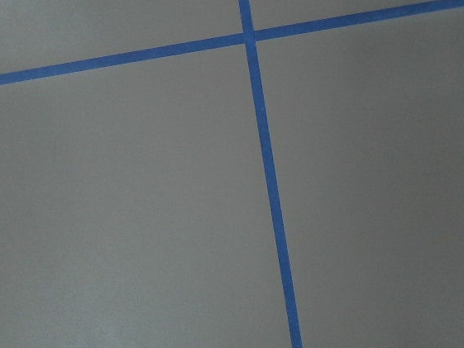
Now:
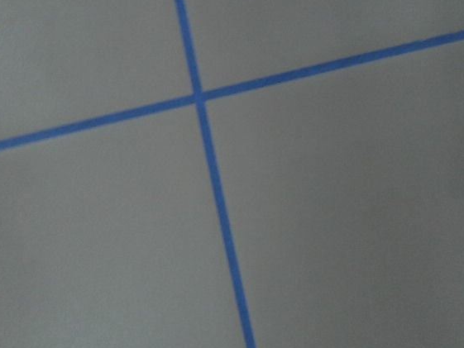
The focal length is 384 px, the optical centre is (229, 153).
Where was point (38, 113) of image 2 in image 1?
[72, 43]
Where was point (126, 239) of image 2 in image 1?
[160, 186]
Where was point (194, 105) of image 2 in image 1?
[244, 45]
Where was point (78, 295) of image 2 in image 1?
[106, 241]
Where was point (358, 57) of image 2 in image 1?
[429, 3]
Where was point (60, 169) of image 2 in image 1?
[94, 106]
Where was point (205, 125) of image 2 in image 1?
[253, 68]
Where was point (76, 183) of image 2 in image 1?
[110, 122]
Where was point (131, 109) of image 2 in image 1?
[174, 45]
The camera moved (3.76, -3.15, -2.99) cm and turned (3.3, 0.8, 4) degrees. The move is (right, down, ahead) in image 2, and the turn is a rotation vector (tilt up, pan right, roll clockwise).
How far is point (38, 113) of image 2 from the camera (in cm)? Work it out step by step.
In image 1: (72, 43)
Lens distortion: small
Corrected for the turn = (72, 43) rotated by (-3.3, -0.8, -4) degrees = (61, 77)
Shift in y = 77 − 113 = -36 px
Pixels from centre = 77 − 153 = -76 px
Depth = (focal length × move down − pixels from centre × move ahead) / shift = (384 × (-3.15) − (-76) × (-2.99)) / (-36) = (-1209.6 − 227.24) / (-36) = -1436.84 / (-36) = 39.9 cm
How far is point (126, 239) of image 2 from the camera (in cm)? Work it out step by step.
In image 1: (160, 186)
Lens distortion: small
Corrected for the turn = (160, 186) rotated by (-3.3, -0.8, -4) degrees = (157, 213)
Shift in x = 157 − 126 = 31 px
Pixels from centre = 157 − 229 = -72 px
Depth = (focal length × move right − pixels from centre × move ahead) / shift = (384 × 3.76 − (-72) × (-2.99)) / 31 = (1443.84 − 215.28) / 31 = 1228.56 / 31 = 39.6 cm
